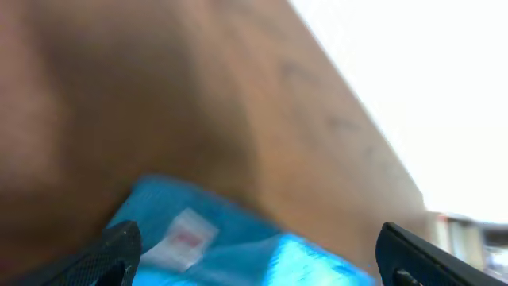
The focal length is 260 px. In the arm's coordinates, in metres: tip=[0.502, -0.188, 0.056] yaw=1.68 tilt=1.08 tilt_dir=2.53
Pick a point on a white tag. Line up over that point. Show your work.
White tag: at (177, 253)
Where the gripper would land: (166, 228)
Error right in the picture ≈ 0.008 m
Error up in the picture ≈ -0.013 m
Picture right, in the arm's axes = (cos(yaw), sin(yaw)) = (cos(1.68), sin(1.68)) = (-0.109, 0.994)
Picture up, in the arm's axes = (-sin(yaw), cos(yaw)) = (-0.994, -0.109)
Move = error right × picture right + error up × picture up = 0.008 × (-0.109, 0.994) + (-0.013) × (-0.994, -0.109) = (0.012, 0.009) m
New position = tip + move = (0.502, -0.188) + (0.012, 0.009) = (0.514, -0.179) m
Distance to move = √(0.012² + 0.009²) = 0.015 m
Lined up to begin with (within 0.02 m)? 0.015 < 0.02, so yes
